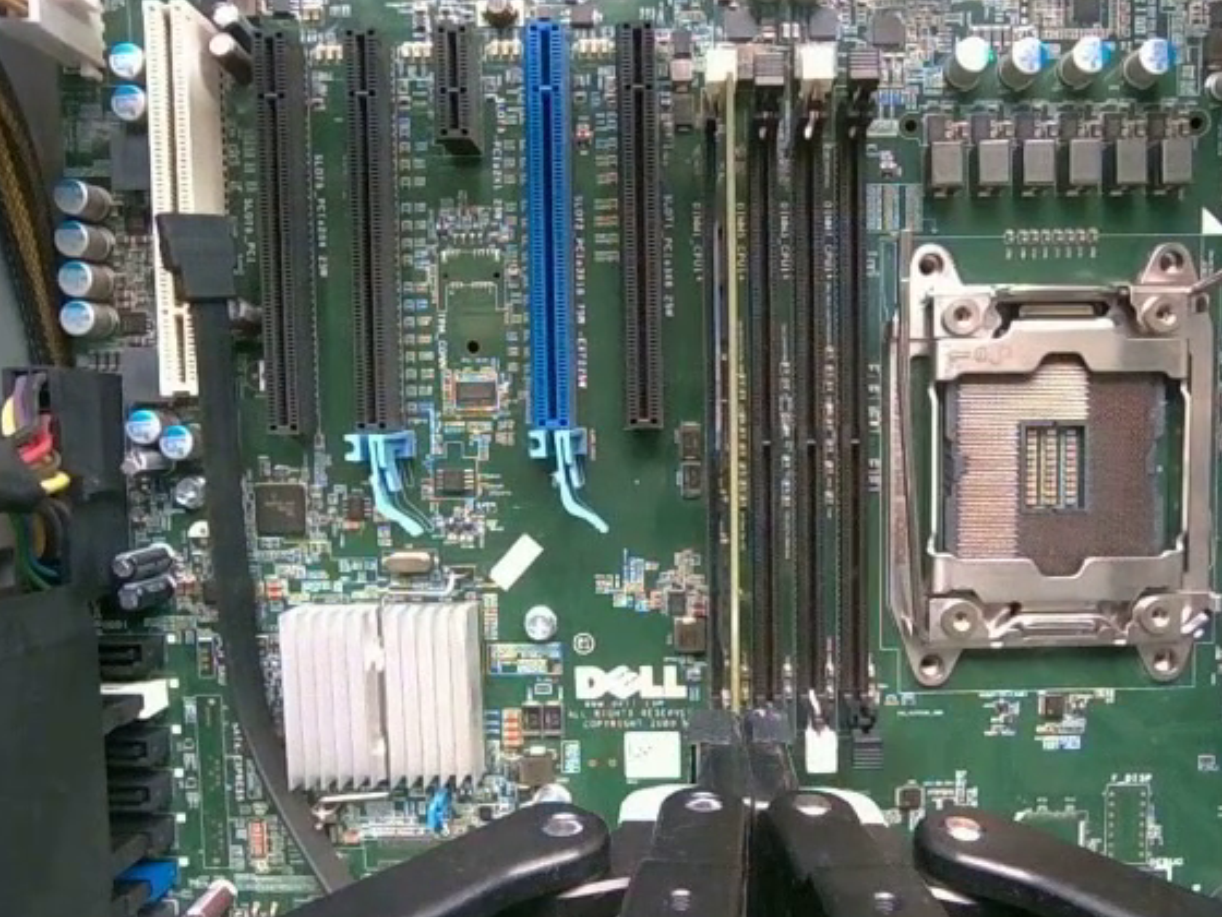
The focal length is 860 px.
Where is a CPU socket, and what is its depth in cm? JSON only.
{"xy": [1050, 407], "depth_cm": 19.9}
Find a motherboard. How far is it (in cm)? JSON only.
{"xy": [788, 422], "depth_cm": 20.1}
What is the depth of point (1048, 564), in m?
0.200
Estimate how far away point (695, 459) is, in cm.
20.3
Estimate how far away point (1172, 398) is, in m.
0.200
